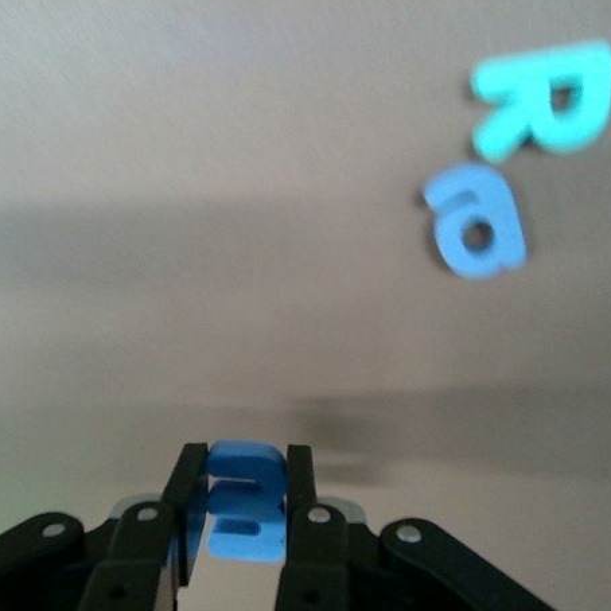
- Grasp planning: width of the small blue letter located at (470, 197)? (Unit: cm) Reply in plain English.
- roughly 2.3 cm
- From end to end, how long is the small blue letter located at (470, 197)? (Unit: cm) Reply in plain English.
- 3.5 cm.
